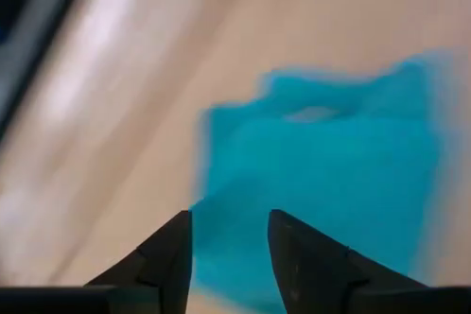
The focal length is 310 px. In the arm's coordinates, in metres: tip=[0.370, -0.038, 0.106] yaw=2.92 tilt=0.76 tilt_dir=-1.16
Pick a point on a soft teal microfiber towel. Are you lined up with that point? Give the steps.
Soft teal microfiber towel: pixel (340, 168)
Spot straight below the gripper: (295, 237)
Gap right in the image ~ 0.032 m
Gap up in the image ~ 0.042 m
Image right, in the arm's axes = (cos(yaw), sin(yaw)) = (cos(2.92), sin(2.92)) = (-0.976, 0.220)
Image up, in the arm's axes = (-sin(yaw), cos(yaw)) = (-0.220, -0.976)
Move = gap right * image right + gap up * image up = 0.032 * (-0.976, 0.220) + 0.042 * (-0.220, -0.976) = (-0.040, -0.034) m
Target = tip + move = (0.370, -0.038) + (-0.040, -0.034) = (0.330, -0.072) m
Length of the move = sqrt((-0.040)**2 + (-0.034)**2) = 0.052 m
Lined up (within 0.02 m)? 0.052 >= 0.02, so no
